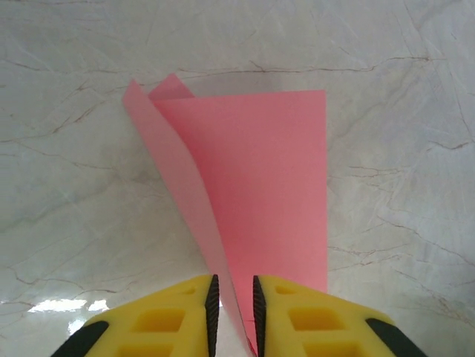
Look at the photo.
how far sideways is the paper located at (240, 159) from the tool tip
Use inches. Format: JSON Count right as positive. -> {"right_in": 0.1}
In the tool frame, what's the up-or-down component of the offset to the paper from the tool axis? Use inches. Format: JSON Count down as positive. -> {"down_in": -0.9}
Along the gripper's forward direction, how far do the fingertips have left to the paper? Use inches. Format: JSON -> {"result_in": 2.1}
